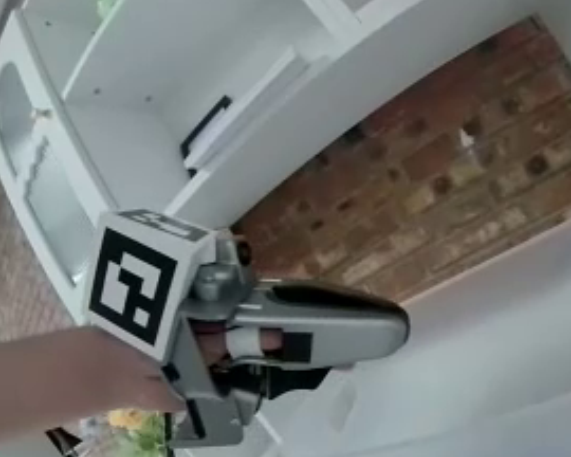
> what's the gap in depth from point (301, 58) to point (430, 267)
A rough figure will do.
271 millimeters
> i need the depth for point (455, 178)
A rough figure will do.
561 millimeters
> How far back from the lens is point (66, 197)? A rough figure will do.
564 millimeters
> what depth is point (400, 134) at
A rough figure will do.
595 millimeters
